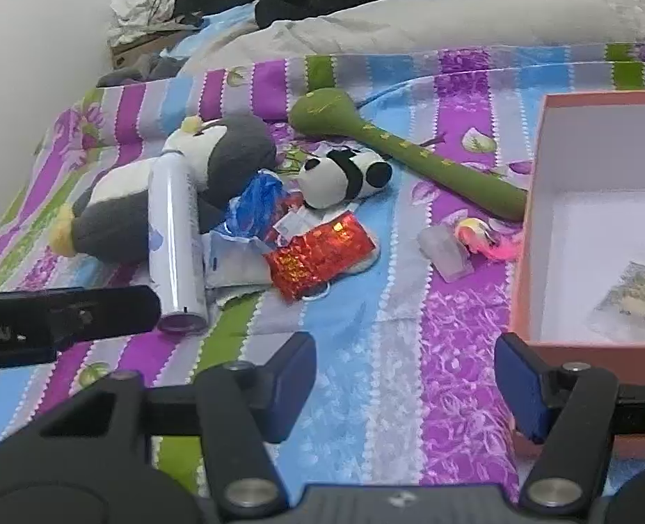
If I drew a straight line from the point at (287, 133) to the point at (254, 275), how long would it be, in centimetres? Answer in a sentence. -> From the point at (287, 133) to the point at (254, 275) it is 35 cm.
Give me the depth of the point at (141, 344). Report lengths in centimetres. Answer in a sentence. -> Seen from the camera, the point at (141, 344) lies at a depth of 53 cm.
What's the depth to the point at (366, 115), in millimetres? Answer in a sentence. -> In camera coordinates, the point at (366, 115) has a depth of 734 mm.
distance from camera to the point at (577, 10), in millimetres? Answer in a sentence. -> Seen from the camera, the point at (577, 10) lies at a depth of 649 mm.
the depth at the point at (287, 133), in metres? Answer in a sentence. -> Seen from the camera, the point at (287, 133) lies at a depth of 0.81 m.
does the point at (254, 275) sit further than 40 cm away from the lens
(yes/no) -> Yes
